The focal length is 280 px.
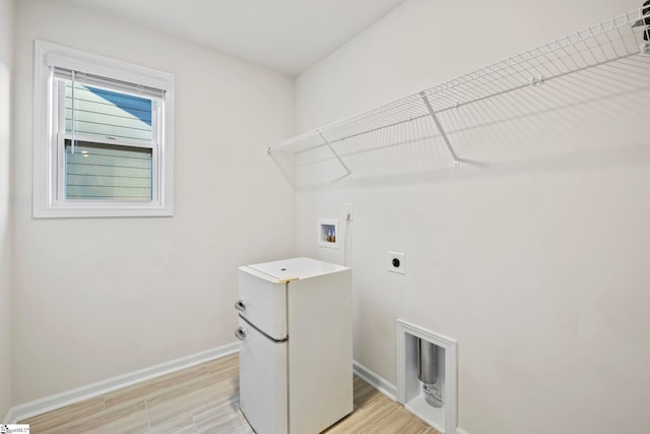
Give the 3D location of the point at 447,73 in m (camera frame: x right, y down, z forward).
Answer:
(0.66, -0.77, 1.49)

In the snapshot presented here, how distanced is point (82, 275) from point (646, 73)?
2945 millimetres

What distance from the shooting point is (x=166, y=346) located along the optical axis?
2.08m

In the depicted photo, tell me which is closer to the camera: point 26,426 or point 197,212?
point 26,426

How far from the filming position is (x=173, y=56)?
2.09 meters

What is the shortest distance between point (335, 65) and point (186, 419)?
265 centimetres

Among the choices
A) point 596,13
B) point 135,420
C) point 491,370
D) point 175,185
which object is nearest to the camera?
point 596,13

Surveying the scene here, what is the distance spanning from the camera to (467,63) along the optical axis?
1402 millimetres

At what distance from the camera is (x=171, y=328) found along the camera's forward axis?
2.11m

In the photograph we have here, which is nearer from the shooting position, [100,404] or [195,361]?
[100,404]

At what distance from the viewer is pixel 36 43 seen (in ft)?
5.32

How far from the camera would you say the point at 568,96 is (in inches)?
43.3

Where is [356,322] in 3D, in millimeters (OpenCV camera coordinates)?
(240, 792, 2064)

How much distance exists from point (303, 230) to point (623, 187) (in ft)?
6.94

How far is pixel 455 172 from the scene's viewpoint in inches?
57.9

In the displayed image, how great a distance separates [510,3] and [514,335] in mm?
1513

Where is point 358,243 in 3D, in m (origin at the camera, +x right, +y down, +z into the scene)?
(0.25, 0.20, 2.05)

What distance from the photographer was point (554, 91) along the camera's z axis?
44.6 inches

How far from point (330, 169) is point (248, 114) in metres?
0.91

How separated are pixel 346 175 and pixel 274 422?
1601mm

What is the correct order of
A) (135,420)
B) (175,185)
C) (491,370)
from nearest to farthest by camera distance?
(491,370), (135,420), (175,185)

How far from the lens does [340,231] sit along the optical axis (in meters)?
2.19

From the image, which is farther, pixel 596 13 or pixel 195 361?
pixel 195 361
